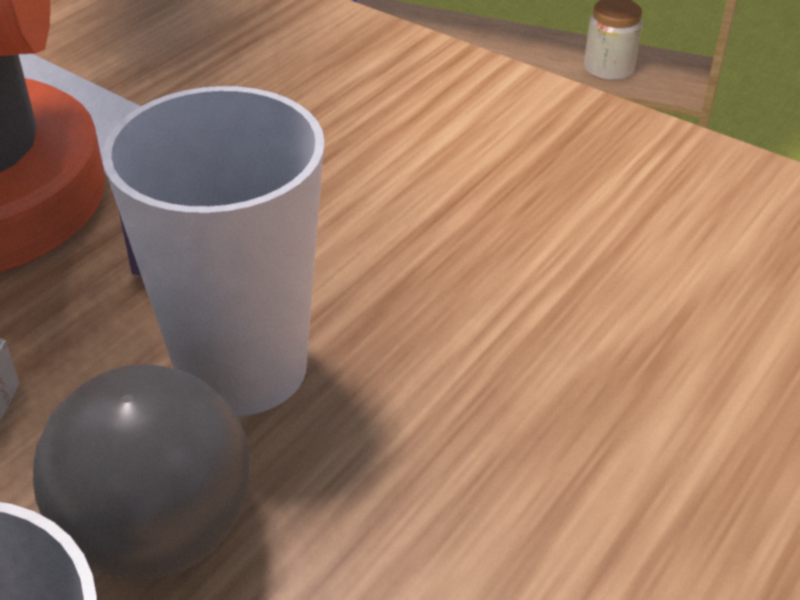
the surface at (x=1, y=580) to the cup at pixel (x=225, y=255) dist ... 5 inches
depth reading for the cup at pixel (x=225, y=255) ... 15 inches
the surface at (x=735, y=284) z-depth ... 20 inches
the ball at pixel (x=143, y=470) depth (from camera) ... 13 inches
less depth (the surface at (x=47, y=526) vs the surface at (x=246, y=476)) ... the surface at (x=47, y=526)
